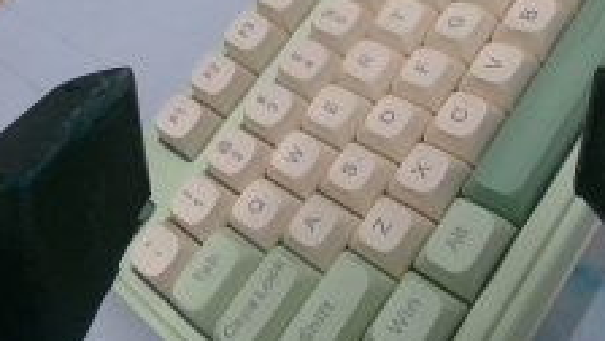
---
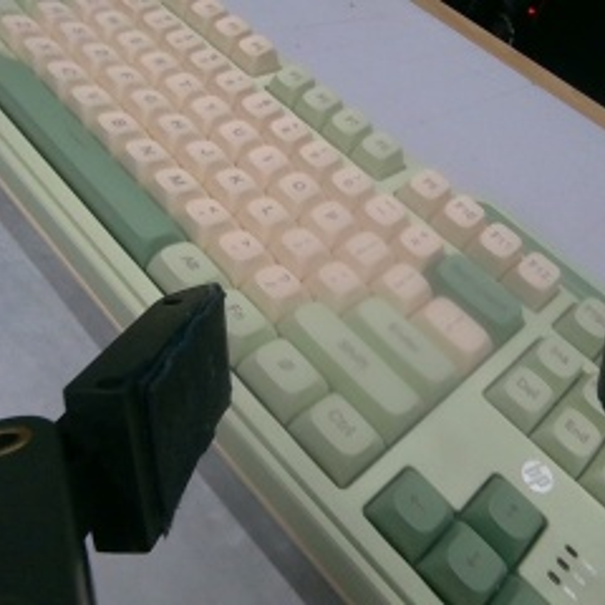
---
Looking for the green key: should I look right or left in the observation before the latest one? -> Right
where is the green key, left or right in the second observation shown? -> Right
